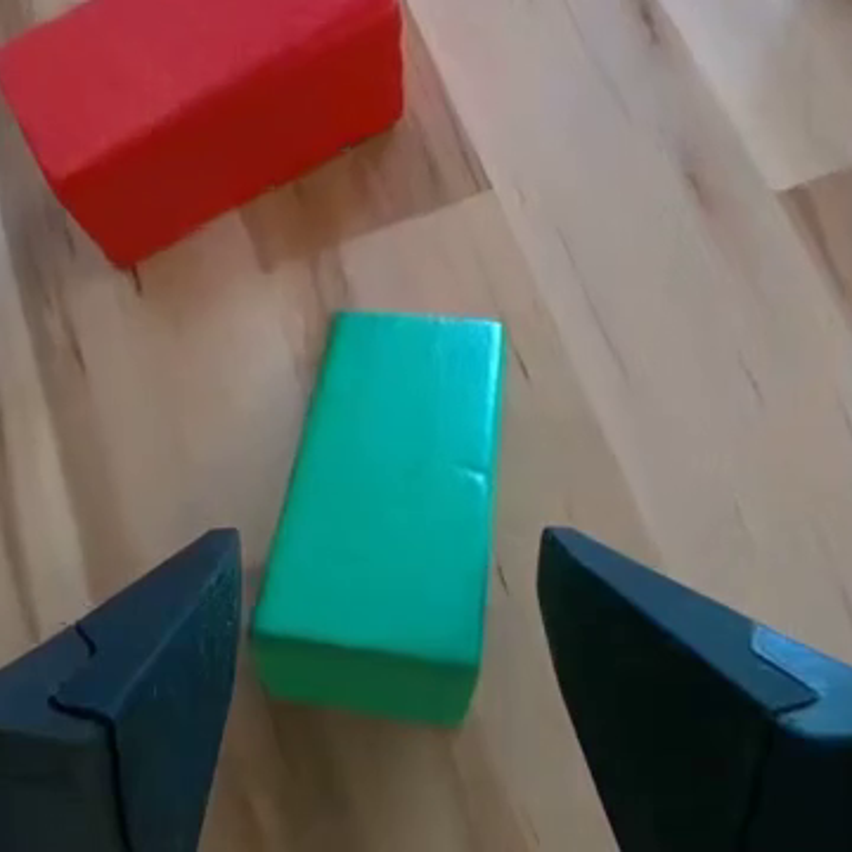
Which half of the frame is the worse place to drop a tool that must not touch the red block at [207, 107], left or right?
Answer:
left
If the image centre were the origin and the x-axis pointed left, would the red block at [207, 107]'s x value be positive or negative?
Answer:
positive
